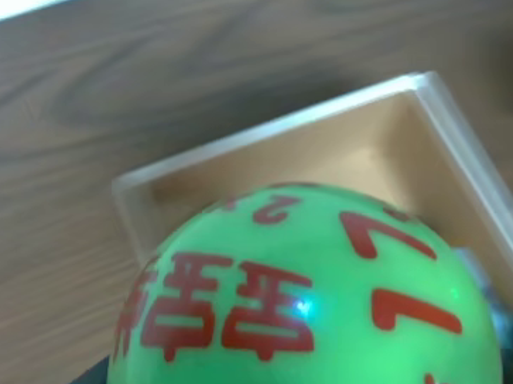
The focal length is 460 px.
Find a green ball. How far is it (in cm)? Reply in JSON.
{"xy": [307, 338], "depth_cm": 5.4}
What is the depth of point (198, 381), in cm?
5.4
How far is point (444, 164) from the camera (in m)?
0.281
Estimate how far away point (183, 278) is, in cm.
6.3
